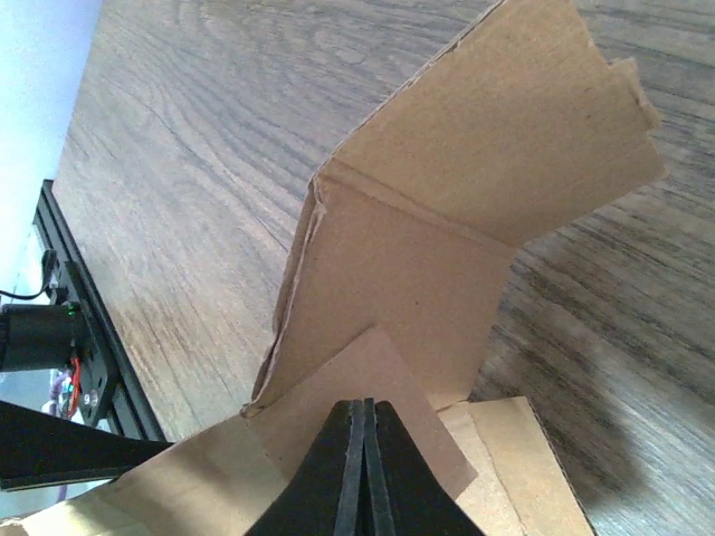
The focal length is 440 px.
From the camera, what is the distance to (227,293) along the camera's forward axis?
0.277 m

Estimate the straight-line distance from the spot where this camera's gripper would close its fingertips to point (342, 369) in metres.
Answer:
0.022

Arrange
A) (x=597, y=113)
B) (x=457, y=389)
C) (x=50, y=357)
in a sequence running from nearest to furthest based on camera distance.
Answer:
(x=597, y=113), (x=457, y=389), (x=50, y=357)

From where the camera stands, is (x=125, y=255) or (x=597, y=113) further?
(x=125, y=255)

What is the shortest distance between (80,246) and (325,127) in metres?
0.385

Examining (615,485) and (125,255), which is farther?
(125,255)

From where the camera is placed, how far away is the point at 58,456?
0.115 meters

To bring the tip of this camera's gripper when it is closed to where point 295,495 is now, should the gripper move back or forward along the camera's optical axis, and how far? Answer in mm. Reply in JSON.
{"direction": "back", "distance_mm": 38}

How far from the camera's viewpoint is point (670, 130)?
0.423 ft

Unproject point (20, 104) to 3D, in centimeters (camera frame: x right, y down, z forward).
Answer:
(-43.3, -21.2, 55.8)

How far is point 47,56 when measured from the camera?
0.549 metres

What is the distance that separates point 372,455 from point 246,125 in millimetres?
255

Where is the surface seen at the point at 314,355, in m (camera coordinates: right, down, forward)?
(-0.011, 0.023, 0.113)

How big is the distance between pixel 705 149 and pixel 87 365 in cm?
46.1

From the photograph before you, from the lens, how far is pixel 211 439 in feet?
0.383

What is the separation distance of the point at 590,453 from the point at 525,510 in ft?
0.091

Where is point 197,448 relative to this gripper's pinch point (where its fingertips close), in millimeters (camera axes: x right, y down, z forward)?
(-45, 15, 24)

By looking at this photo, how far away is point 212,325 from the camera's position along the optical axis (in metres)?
0.286

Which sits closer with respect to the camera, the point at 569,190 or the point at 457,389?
the point at 569,190

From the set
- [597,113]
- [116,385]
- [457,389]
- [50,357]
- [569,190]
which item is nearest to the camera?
[597,113]

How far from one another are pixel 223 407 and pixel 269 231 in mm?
113

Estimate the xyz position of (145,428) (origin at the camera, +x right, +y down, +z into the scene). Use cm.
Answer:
(-16.2, 12.4, 33.5)

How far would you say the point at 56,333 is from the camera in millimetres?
405

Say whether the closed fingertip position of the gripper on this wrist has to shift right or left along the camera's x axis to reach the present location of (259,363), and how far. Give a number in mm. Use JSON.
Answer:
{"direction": "left", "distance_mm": 56}

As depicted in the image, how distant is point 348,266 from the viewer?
0.110 m

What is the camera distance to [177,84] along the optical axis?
35.4cm

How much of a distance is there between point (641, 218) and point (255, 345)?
19.9 centimetres
